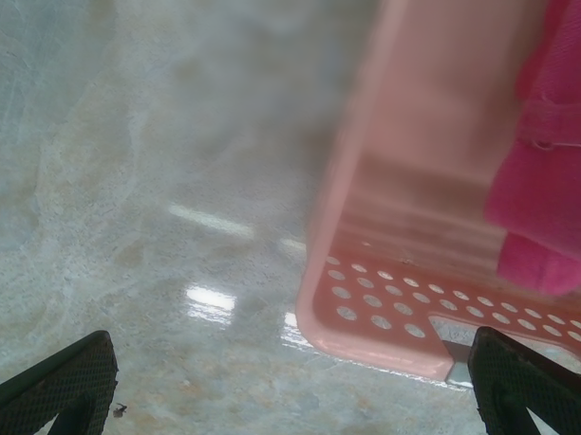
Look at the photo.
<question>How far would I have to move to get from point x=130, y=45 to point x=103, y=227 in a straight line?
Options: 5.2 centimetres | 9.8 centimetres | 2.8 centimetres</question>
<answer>9.8 centimetres</answer>
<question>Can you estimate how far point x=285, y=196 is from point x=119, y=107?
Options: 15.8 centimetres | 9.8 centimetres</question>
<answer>9.8 centimetres</answer>
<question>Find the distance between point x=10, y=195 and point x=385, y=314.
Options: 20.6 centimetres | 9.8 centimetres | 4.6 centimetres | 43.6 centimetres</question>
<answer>20.6 centimetres</answer>
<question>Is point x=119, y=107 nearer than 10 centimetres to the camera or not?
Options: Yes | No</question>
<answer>No</answer>
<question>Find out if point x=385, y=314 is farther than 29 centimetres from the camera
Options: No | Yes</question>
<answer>No</answer>
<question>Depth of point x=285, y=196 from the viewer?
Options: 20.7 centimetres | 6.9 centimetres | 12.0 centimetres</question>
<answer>20.7 centimetres</answer>
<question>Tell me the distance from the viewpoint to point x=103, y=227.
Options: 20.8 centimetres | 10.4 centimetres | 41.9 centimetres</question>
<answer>20.8 centimetres</answer>
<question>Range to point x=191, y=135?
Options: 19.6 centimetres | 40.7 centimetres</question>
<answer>19.6 centimetres</answer>
